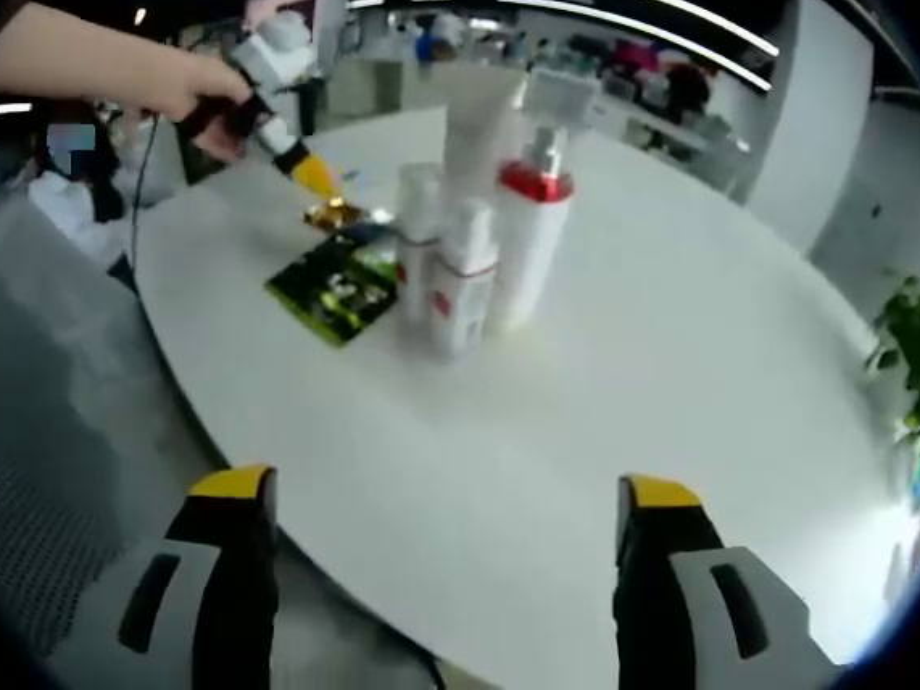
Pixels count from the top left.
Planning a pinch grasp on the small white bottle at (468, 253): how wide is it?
3.5 centimetres
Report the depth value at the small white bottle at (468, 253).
17.9 centimetres
